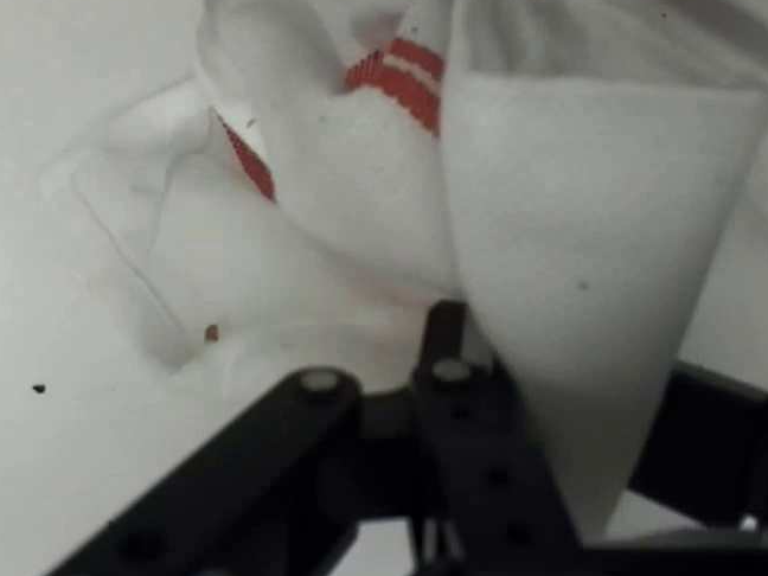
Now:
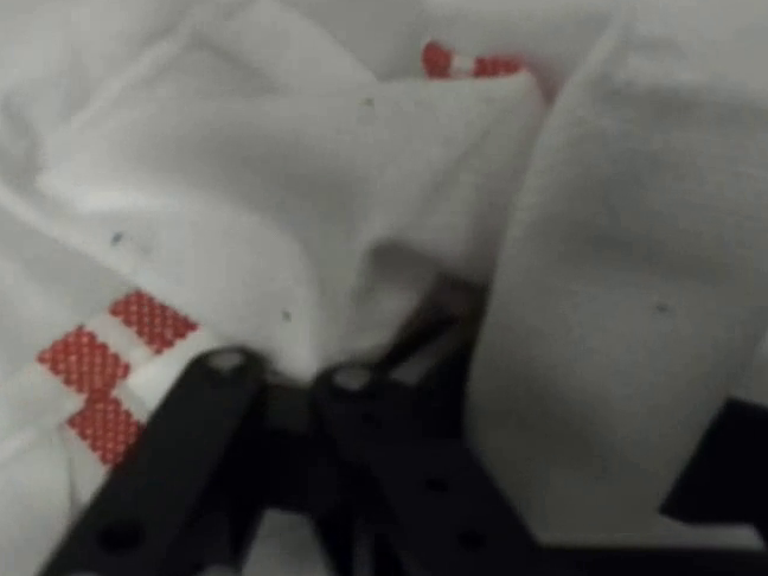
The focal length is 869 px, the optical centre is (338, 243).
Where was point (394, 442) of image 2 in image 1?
on the gripper
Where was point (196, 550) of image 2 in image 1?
on the gripper
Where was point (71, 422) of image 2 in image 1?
out of view
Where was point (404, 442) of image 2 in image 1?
on the gripper
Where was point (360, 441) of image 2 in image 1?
on the gripper
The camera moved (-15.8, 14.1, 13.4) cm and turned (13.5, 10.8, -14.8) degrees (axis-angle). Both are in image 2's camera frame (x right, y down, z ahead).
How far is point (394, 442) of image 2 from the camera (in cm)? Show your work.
In image 1: it moves with the camera, so can't triangulate
Depth ≈ 11.0 cm
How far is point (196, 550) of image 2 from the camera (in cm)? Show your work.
In image 1: it moves with the camera, so can't triangulate
Depth ≈ 9.7 cm
